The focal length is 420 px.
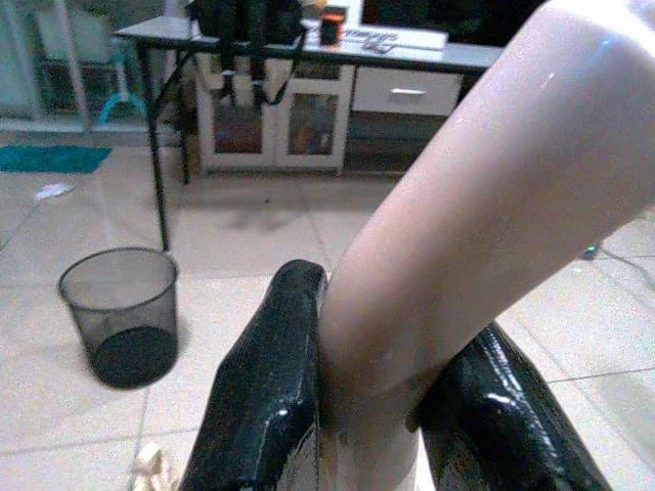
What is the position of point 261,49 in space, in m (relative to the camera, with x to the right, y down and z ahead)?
(-0.171, -0.487, 1.047)

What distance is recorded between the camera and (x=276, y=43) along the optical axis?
1.126 metres

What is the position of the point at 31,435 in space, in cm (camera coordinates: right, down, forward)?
(-58.3, 37.9, 81.4)

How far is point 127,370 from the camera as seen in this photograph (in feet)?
2.924

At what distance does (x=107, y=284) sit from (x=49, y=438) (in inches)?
12.86

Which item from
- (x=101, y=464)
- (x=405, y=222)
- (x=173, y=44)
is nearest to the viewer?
(x=405, y=222)

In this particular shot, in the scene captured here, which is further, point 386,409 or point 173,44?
point 173,44

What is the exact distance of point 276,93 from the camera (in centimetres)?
120.5

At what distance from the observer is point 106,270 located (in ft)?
3.156

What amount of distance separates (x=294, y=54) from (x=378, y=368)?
119.6cm

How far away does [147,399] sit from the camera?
0.895m

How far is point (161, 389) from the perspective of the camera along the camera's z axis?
0.919m

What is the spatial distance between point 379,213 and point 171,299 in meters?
0.913

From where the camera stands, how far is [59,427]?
830 mm

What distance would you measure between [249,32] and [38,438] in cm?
100.3

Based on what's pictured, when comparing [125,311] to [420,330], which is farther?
[125,311]

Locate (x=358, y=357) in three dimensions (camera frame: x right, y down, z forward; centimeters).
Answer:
(0.4, 1.7, 6.2)

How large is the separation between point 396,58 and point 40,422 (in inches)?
49.26

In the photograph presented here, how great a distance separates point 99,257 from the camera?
0.945m

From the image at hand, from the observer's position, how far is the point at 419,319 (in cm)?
5.7

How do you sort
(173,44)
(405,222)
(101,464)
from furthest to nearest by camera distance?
(173,44)
(101,464)
(405,222)

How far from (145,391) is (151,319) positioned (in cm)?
17.6

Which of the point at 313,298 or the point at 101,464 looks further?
the point at 101,464
